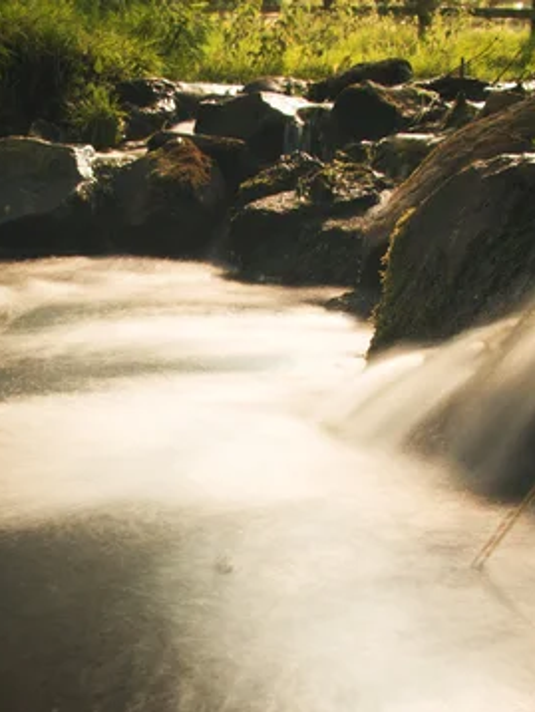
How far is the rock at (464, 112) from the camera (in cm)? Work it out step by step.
Endpoints: (466, 99), (447, 130)
True size: about 33.1 cm
Apparent size = sqrt((466 - 447)^2 + (130 - 99)^2) = 36 px
Focal length: about 960 px
Distance from the camera = focal length * true size / apparent size = 960 * 33.1 / 36 = 882.7 cm
